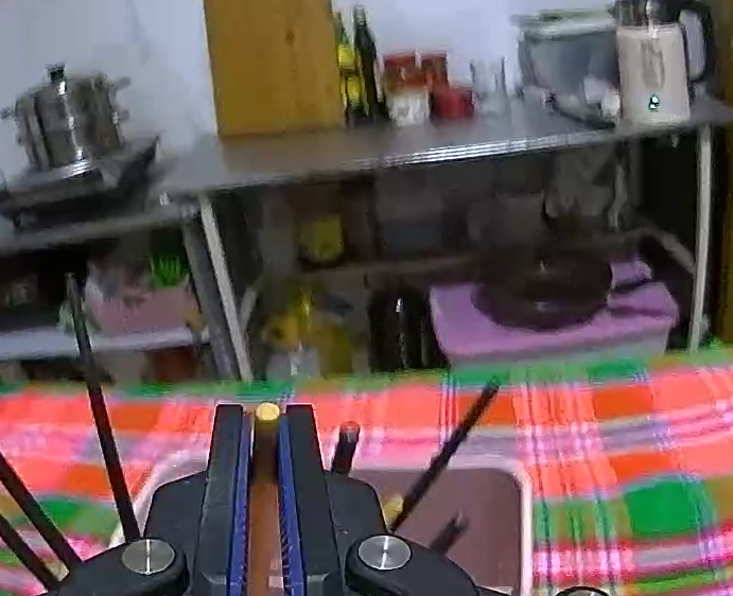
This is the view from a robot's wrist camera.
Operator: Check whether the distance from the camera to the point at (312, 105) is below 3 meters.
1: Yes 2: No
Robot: 1
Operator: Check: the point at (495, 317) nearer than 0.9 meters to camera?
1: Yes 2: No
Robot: 2
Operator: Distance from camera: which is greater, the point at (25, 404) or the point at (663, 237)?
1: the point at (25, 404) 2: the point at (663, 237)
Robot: 2
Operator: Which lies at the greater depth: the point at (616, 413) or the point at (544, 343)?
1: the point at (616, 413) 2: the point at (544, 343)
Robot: 2
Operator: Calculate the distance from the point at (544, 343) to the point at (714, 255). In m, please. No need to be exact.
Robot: 0.5 meters
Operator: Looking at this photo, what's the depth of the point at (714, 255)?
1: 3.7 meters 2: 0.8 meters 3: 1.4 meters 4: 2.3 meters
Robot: 3
